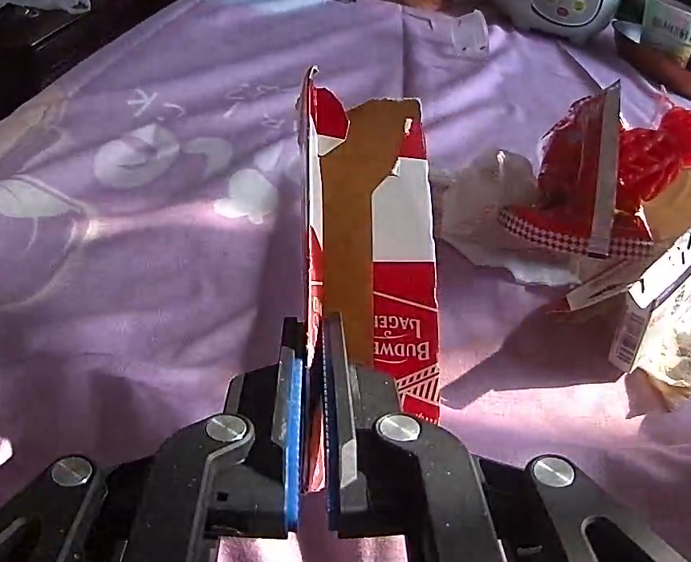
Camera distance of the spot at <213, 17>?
Roughly 48.0 centimeters from the viewpoint.
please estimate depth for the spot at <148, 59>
Around 38.1 centimeters.
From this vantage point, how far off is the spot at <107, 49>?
About 39.0 centimeters.
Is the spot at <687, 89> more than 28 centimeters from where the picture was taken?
yes
